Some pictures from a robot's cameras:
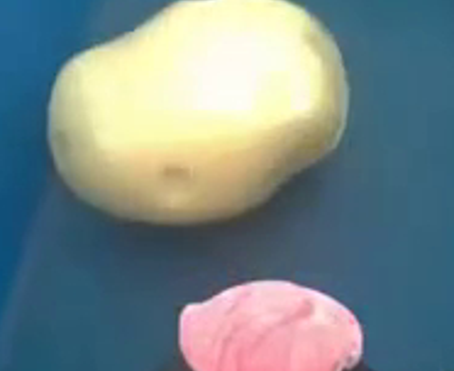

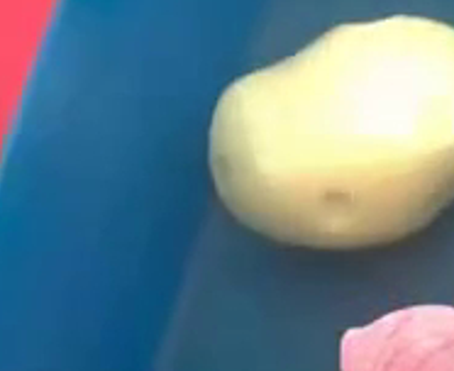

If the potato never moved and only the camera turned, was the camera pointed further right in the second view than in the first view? no
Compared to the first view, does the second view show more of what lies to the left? yes
